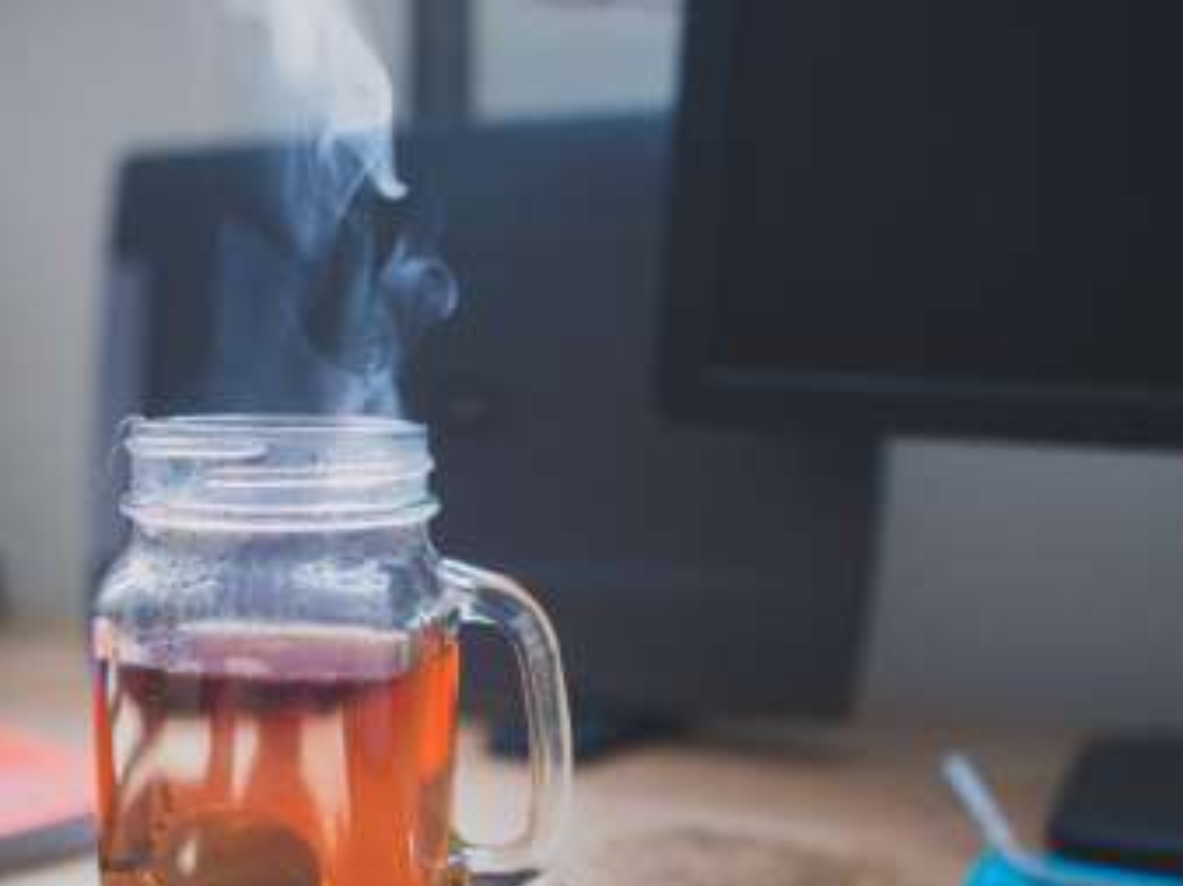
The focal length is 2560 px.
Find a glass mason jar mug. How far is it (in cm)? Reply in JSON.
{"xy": [292, 719], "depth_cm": 54.6}
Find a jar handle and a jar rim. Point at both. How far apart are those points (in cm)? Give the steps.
Jar handle: at (540, 730), depth ≈ 57.3 cm
Jar rim: at (278, 471), depth ≈ 55.4 cm
Gap in the image plane ≈ 8.1 cm
Depth gap = 57.3 - 55.4 = 1.9 cm
Distance = √(gap in the image plane² + depth gap²) = √(8.1² + 1.9²) = 8.3 cm
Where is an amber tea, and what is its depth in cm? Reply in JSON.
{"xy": [274, 814], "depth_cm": 55.0}
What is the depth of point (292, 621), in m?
0.565
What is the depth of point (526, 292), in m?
0.845
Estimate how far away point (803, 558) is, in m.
0.804
